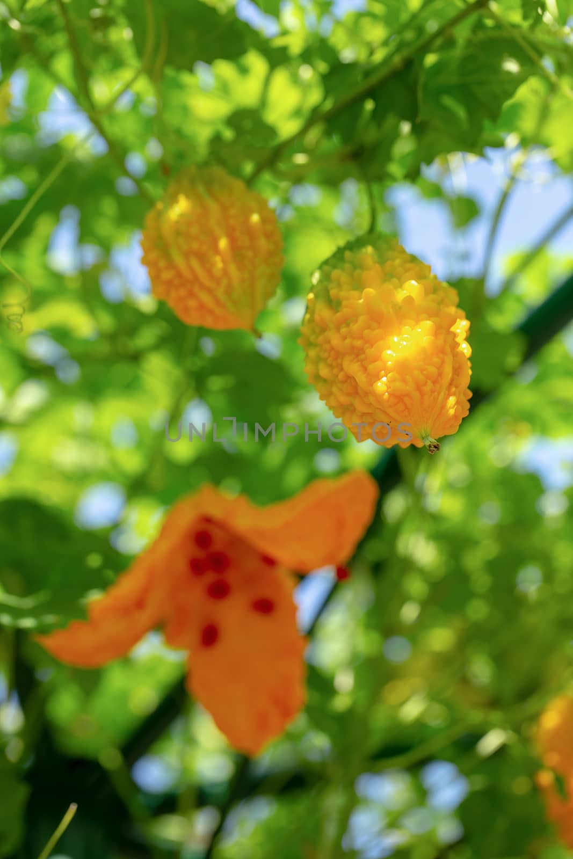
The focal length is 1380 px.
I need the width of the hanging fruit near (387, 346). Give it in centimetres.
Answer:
I'd estimate 5.4 centimetres.
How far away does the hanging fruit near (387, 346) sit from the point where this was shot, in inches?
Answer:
That's 17.4 inches.
